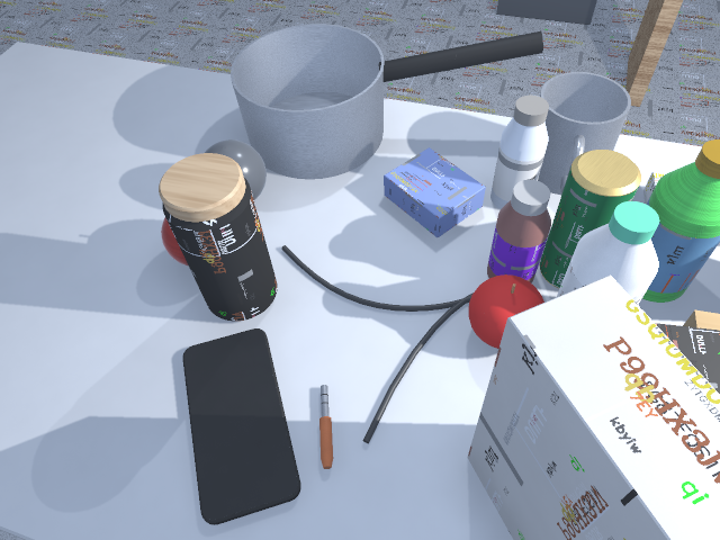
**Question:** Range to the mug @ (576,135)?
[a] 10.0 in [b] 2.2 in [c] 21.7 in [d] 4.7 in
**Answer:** [c]

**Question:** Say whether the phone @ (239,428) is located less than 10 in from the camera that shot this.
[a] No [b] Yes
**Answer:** [a]

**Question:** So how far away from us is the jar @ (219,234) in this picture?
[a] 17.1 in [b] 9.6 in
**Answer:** [a]

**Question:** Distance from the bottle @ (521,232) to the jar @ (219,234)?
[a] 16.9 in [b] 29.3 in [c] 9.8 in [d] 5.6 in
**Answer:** [c]

